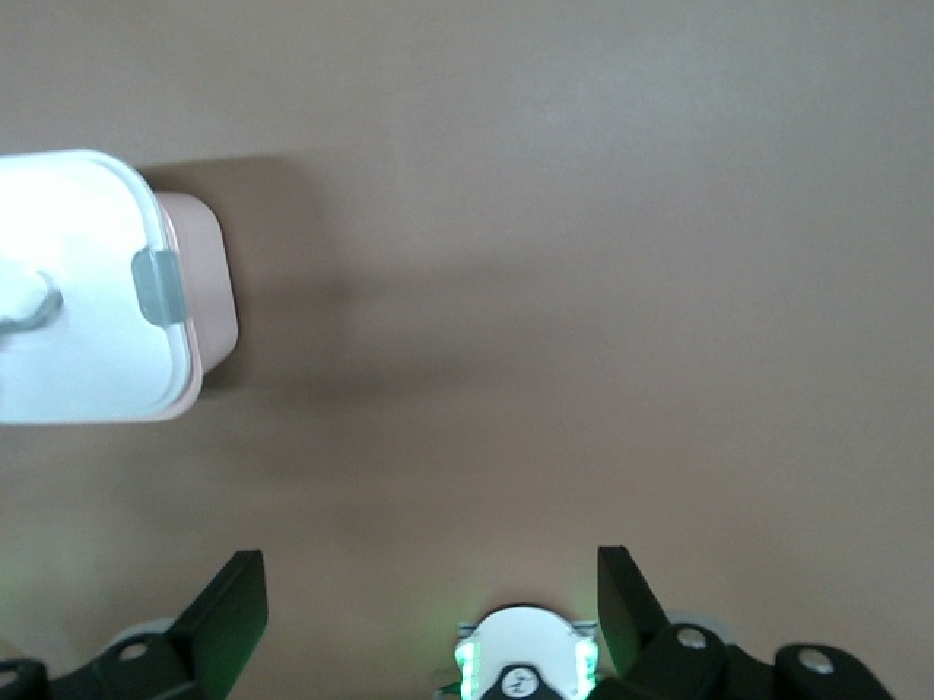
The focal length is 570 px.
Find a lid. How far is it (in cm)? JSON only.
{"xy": [95, 349], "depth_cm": 51.6}
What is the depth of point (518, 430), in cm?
67.5
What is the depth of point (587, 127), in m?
0.57
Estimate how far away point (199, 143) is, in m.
0.61
